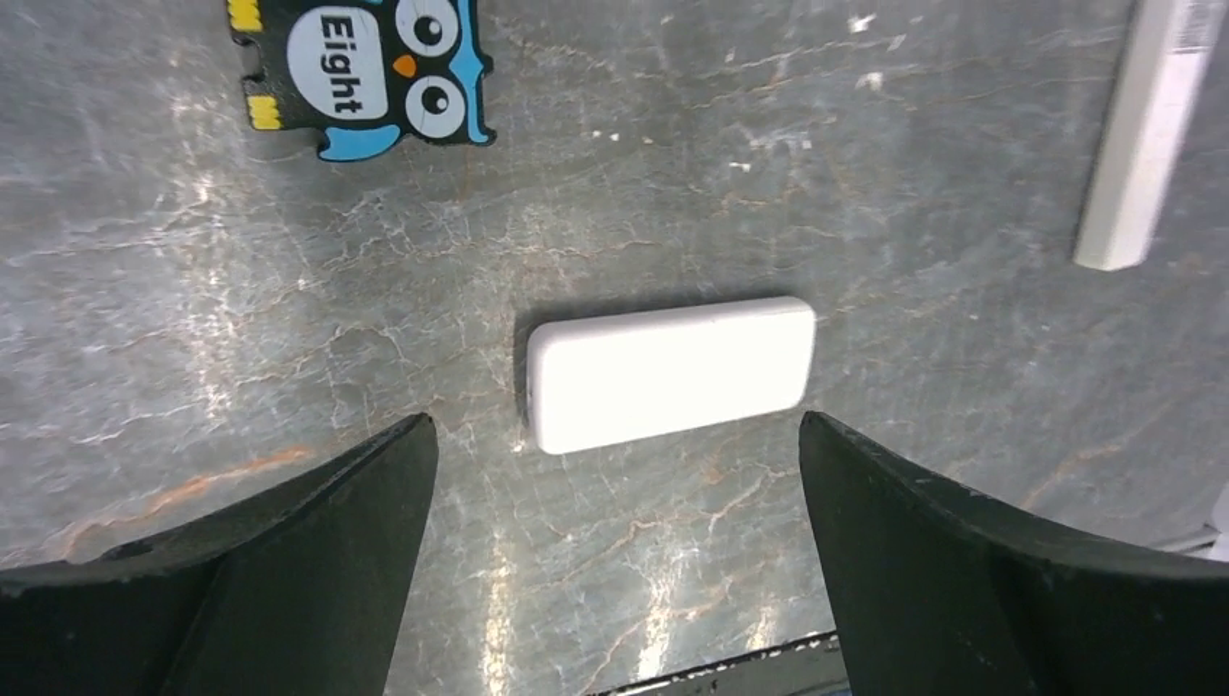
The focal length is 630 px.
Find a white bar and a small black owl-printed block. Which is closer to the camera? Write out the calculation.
White bar: at (1171, 35), depth ≈ 30.9 cm
Small black owl-printed block: at (373, 64), depth ≈ 17.8 cm
Compare the depths: 17.8 < 30.9
Answer: small black owl-printed block
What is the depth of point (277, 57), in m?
0.168
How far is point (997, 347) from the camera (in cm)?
37.8
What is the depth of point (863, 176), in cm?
28.8
